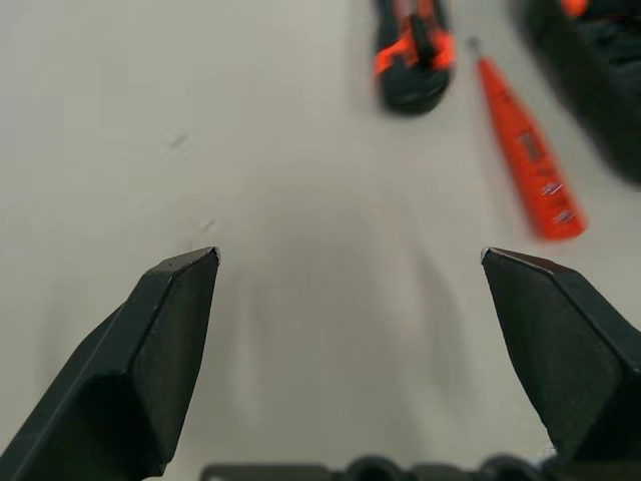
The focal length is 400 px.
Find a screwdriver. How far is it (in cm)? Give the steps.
Position in the image: (557, 219)
Opposite edges: (502, 148), (540, 129)
Apparent size = √((540 − 502)² + (148 − 129)²) = 42 px
Actual size ≈ 1.8 cm
Distance = focal length × actual size ÷ apparent size = 400 × 1.8 ÷ 42 = 17.1 cm
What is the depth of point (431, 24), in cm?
19.0
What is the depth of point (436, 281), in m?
0.155
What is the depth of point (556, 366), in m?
0.072
